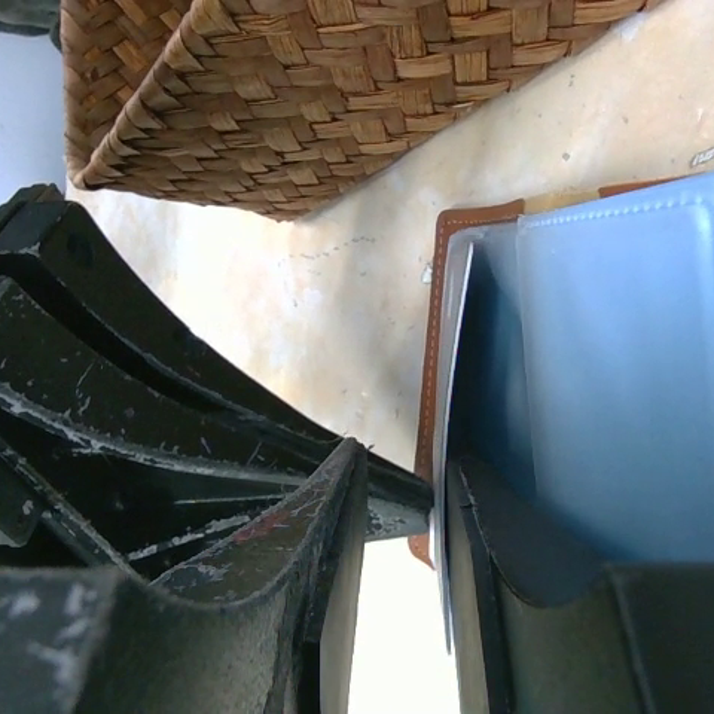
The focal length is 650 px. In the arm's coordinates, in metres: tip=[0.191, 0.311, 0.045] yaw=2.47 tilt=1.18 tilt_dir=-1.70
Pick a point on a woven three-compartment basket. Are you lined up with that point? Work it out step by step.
Woven three-compartment basket: at (246, 103)
Spot straight below the gripper: (506, 443)
Error right in the image ≈ -0.030 m
Error up in the image ≈ 0.084 m
Image right, in the arm's axes = (cos(yaw), sin(yaw)) = (cos(2.47), sin(2.47)) = (-0.783, 0.622)
Image up, in the arm's axes = (-sin(yaw), cos(yaw)) = (-0.622, -0.783)
Move = error right × image right + error up × image up = -0.030 × (-0.783, 0.622) + 0.084 × (-0.622, -0.783) = (-0.029, -0.084) m
Target = tip + move = (0.191, 0.311) + (-0.029, -0.084) = (0.162, 0.227) m
Distance to move = √((-0.029)² + (-0.084)²) = 0.089 m
Lined up (within 0.02 m)? 0.089 ≥ 0.02, so no
